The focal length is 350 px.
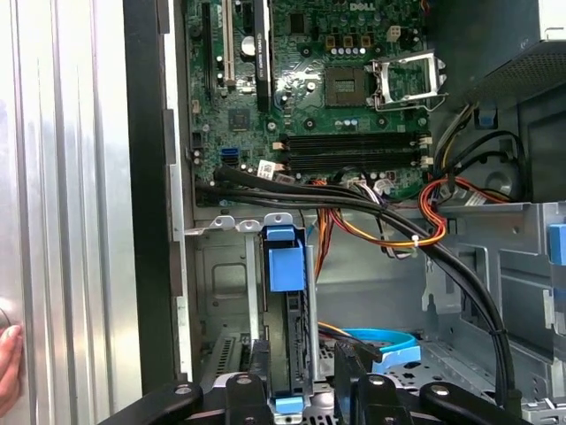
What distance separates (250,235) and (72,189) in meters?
0.25

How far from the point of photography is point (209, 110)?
0.35 metres

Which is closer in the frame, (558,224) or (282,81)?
(558,224)

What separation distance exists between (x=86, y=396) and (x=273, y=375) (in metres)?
0.26

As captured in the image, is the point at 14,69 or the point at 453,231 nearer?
the point at 453,231

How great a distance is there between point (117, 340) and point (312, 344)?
23.9cm

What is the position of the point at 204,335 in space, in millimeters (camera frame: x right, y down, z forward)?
(-81, 123, 360)

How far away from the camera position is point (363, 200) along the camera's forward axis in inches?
11.71

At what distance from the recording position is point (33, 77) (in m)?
0.36

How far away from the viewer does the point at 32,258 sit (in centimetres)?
35.8

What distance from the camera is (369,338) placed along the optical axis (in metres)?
0.26

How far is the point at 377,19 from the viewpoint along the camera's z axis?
1.183 ft

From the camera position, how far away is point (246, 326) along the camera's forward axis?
1.198 feet

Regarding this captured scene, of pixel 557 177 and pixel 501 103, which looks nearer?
pixel 557 177

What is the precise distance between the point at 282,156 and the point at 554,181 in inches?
10.44

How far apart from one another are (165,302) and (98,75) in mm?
288

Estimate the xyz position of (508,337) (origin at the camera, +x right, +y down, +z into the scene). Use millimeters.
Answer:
(158, 85, 243)

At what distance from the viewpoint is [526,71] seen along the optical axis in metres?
0.28

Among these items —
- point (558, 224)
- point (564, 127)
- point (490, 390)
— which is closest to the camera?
point (558, 224)

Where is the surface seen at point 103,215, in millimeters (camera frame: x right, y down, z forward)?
(-186, -1, 361)

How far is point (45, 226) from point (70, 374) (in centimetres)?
15.6

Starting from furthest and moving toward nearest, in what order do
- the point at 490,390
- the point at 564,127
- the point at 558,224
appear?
the point at 564,127 > the point at 490,390 > the point at 558,224

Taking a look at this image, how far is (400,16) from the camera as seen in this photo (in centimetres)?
36.2
